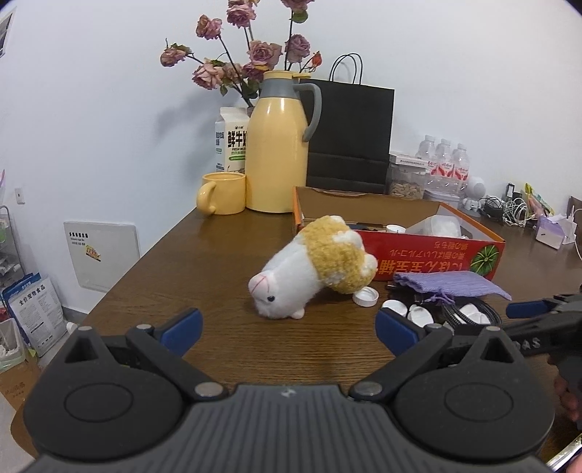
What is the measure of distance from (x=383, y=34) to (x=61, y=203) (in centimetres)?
137.2

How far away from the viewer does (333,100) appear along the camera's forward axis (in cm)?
62.6

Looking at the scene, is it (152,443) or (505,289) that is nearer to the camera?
(152,443)

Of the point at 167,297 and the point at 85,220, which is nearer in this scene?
the point at 167,297

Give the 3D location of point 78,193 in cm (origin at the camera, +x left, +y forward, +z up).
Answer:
(84.8, 84.1, 20.0)

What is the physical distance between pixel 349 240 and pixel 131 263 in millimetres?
980

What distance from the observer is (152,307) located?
0.263 metres

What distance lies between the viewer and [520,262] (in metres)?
0.427

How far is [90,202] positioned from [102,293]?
16.71 inches

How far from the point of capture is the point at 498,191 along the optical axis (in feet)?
2.563

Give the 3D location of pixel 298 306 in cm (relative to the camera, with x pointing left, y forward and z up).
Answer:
(-0.8, 25.6, -6.1)

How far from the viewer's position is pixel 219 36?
1.673 ft

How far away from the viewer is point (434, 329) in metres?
0.091

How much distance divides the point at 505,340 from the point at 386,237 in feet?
0.819

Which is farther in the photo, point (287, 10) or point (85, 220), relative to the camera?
point (85, 220)

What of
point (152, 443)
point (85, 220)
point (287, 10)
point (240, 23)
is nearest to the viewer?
point (152, 443)

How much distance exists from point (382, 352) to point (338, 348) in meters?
0.042

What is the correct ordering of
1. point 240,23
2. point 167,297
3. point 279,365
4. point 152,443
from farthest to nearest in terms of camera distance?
point 240,23 > point 167,297 > point 279,365 > point 152,443

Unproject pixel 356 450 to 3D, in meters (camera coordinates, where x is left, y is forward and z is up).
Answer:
(-0.013, 0.040, -0.040)

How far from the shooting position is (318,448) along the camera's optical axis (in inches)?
1.62

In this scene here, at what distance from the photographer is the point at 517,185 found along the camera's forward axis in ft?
2.504

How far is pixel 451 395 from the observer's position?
0.050m

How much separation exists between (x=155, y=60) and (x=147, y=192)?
0.463 m
